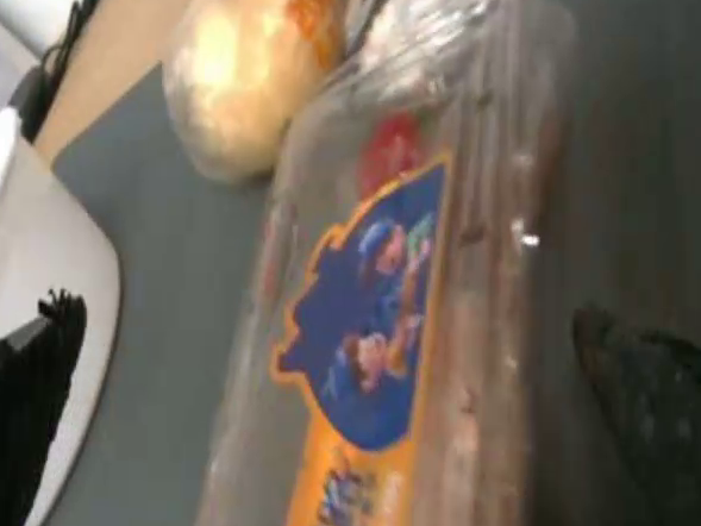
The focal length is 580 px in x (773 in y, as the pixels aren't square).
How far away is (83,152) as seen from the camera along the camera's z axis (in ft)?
1.639

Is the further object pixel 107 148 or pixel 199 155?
pixel 107 148

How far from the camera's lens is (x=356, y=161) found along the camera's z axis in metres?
0.197

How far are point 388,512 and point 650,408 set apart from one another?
56 millimetres

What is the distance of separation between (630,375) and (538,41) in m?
0.109

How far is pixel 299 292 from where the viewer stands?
18.2 cm

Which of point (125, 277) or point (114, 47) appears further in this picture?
point (114, 47)

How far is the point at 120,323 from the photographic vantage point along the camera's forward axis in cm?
33.1

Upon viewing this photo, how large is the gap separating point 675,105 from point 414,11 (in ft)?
0.311

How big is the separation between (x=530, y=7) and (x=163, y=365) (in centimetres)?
20.1

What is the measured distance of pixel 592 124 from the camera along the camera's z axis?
0.188 m

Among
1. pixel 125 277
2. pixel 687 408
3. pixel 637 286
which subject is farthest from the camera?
pixel 125 277

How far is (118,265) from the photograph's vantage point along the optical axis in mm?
360

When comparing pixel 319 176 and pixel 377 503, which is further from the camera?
pixel 319 176

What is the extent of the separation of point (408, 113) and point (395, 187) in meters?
0.027

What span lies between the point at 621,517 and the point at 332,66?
0.183 metres

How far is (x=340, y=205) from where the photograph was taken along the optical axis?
0.191 m

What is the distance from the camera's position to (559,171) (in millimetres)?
188

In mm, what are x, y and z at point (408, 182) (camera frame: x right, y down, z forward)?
(16, -18, 177)

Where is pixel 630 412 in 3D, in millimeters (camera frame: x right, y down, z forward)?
(48, 20, 106)

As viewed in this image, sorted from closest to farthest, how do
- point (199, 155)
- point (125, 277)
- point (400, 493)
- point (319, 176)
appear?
point (400, 493) < point (319, 176) < point (199, 155) < point (125, 277)

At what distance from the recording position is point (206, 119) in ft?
0.870

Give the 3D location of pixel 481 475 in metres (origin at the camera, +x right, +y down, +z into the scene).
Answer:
(0.028, 0.035, 0.128)
